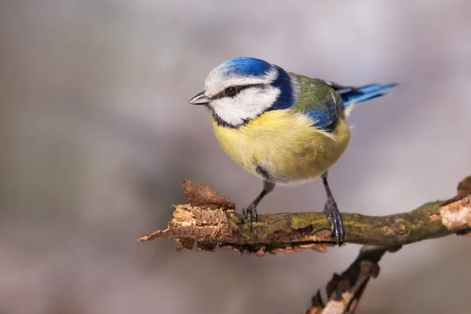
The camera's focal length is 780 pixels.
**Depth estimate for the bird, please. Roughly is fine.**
Approximately 305 millimetres

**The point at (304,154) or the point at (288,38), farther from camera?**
The point at (288,38)

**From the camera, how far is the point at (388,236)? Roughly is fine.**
Approximately 305 millimetres

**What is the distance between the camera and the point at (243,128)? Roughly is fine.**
Approximately 303 millimetres

